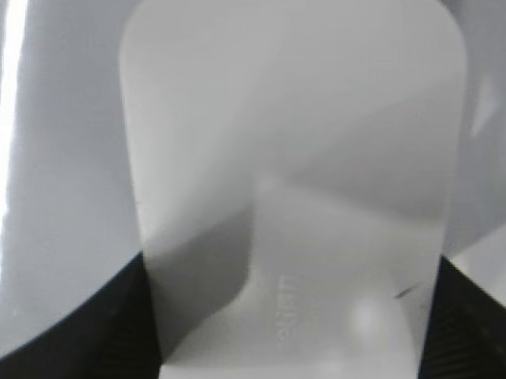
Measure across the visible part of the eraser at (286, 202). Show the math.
Real size ≈ 6.4 cm
Opposite edges: (135, 202), (445, 202)
Size in the image = 445 - 135 = 310 px
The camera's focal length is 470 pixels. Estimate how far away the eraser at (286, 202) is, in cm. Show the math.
Distance = focal length · real size / size in the image = 470 · 6.4 / 310 = 9.7 cm
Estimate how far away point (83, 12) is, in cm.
10.0
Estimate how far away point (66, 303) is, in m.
0.149
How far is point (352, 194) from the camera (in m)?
0.097
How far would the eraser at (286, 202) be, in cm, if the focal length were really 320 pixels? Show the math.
Distance = focal length · real size / size in the image = 320 · 6.4 / 310 = 6.6 cm
